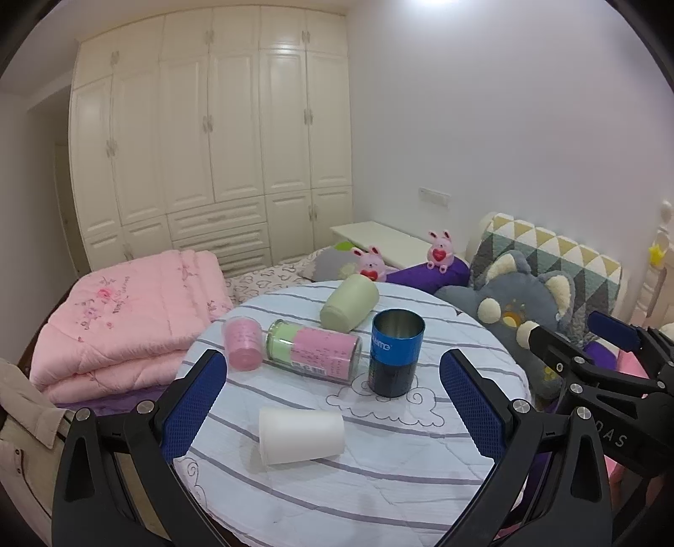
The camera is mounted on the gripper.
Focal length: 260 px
need distance the spot at (253, 168) to the white cup at (300, 436)
(Use 'skip' if it's out of view.)
About 194.8cm.
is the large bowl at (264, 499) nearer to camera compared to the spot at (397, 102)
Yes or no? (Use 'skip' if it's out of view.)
skip
Quick one: depth of the round striped table at (379, 484)? (Use 'skip' if it's out of view.)
About 20.6cm.
How much further from the lens than the blue metal cup at (396, 352) is the spot at (350, 92)? (Use 'skip' if it's out of view.)
About 155.8cm.
which is nearer, the green cup at (349, 304) or the spot at (177, 104)
(Use 'skip' if it's out of view.)
The green cup at (349, 304).
